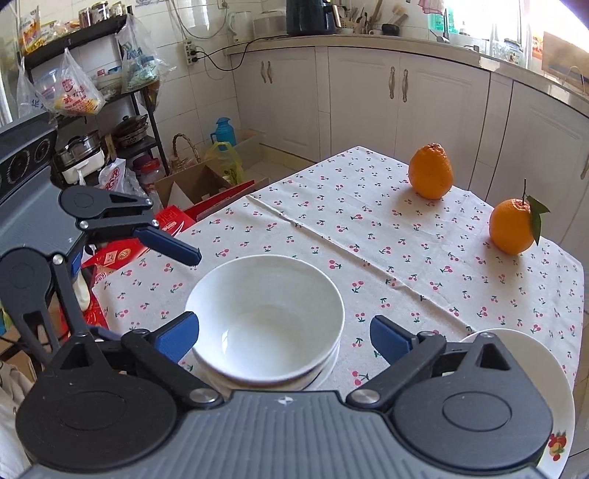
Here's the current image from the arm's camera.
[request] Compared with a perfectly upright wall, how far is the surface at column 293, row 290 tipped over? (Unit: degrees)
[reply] 45°.
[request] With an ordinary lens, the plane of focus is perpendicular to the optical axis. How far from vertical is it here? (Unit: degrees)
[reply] 41°.
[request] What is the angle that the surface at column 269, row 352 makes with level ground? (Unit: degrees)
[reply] 4°.
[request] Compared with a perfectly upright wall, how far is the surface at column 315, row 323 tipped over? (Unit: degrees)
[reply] 45°.
